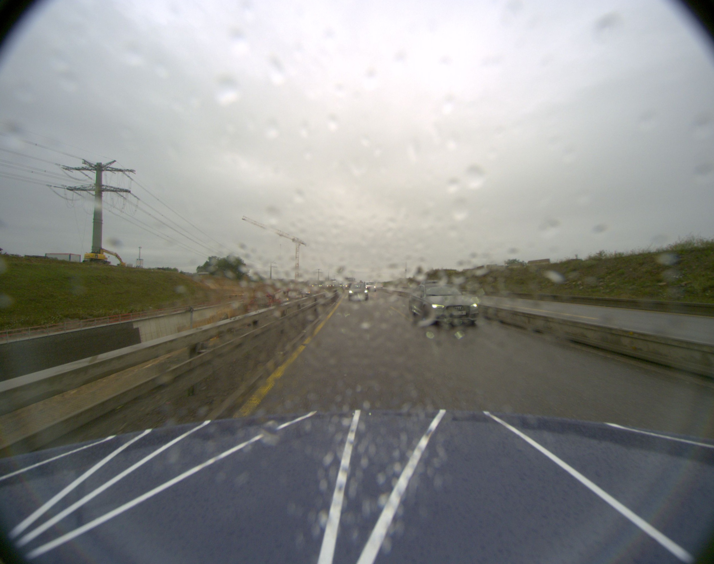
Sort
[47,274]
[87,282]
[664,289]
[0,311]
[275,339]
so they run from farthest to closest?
[87,282], [47,274], [0,311], [664,289], [275,339]

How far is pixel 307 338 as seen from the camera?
7638 millimetres

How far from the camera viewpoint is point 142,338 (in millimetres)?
44696

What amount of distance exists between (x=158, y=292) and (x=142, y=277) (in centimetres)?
649

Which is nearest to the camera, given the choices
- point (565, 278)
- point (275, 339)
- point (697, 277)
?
point (275, 339)

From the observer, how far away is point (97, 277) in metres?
49.2

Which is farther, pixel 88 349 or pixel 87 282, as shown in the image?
pixel 87 282

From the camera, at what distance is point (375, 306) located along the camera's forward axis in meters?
16.8

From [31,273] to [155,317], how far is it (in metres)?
17.3

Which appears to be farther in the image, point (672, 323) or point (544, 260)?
point (544, 260)

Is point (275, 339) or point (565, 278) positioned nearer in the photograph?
point (275, 339)

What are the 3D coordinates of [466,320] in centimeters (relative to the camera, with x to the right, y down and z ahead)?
(385, 126, 890)

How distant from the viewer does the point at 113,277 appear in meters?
52.6

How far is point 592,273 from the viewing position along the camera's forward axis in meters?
23.3

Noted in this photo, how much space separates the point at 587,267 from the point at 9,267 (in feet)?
254

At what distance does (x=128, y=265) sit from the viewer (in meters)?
64.8

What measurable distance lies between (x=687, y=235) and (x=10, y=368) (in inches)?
2528

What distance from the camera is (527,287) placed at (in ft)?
92.4

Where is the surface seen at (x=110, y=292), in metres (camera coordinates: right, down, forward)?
(-47.24, 1.51, 47.80)

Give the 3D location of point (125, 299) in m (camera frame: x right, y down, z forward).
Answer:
(-45.35, 2.86, 48.83)

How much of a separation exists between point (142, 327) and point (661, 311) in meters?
62.4

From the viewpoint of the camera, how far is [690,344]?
6.02 m

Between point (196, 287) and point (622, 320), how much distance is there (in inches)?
3428
